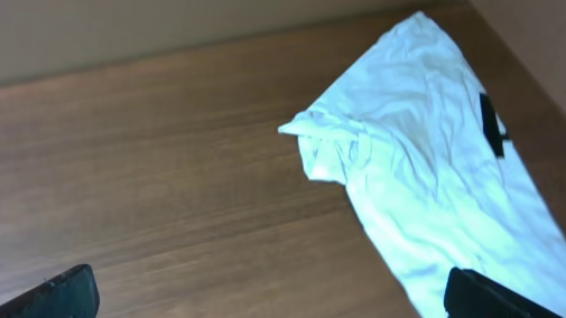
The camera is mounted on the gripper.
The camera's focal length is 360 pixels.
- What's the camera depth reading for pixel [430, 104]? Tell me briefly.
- From the lens, pixel [430, 104] is about 17.4 inches away.
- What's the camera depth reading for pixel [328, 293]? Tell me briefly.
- From the lens, pixel [328, 293] is about 13.0 inches away.
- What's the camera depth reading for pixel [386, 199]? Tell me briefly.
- From the lens, pixel [386, 199] is about 14.8 inches away.
